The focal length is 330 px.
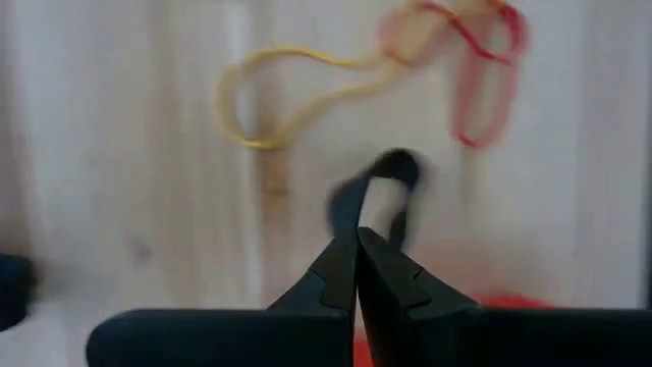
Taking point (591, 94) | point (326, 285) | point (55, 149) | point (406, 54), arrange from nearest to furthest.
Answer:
point (326, 285) < point (55, 149) < point (406, 54) < point (591, 94)

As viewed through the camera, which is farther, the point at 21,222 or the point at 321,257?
the point at 21,222

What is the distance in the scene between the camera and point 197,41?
0.453 feet

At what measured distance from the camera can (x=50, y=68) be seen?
0.13 meters

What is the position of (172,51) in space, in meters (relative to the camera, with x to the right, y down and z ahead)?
(-0.065, -0.056, 0.137)

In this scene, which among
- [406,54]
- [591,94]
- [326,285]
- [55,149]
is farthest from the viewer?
[591,94]

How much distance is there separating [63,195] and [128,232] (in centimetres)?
2.9

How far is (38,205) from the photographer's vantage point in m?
0.13

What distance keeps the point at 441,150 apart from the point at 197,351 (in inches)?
6.00

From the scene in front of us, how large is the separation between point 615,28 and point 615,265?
0.446 ft

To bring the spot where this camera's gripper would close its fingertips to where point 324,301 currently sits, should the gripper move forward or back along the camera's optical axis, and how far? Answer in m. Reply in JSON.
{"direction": "back", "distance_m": 0.050}

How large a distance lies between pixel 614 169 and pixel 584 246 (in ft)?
0.15

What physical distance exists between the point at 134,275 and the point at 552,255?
21.7 cm

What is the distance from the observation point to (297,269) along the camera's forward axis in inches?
6.21

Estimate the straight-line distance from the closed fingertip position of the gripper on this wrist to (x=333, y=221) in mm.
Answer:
50

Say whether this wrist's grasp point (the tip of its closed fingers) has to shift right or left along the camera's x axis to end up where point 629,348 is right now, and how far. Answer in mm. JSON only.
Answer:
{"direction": "right", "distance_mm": 23}

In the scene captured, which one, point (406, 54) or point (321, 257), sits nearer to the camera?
point (321, 257)

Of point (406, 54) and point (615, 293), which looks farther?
point (615, 293)

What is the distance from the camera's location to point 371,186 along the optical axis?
160mm

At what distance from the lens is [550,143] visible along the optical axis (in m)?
0.18

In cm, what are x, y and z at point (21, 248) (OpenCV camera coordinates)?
(-12.5, 2.5, 13.3)

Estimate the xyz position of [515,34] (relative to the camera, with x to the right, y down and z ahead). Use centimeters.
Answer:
(9.6, -7.8, 16.7)

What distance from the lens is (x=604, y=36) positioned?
17.7cm

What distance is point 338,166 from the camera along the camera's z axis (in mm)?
156

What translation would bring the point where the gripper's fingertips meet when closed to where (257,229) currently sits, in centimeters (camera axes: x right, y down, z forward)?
(-4.3, 0.1, 4.2)

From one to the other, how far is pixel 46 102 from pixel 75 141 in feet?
0.06

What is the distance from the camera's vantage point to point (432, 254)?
17.1 cm
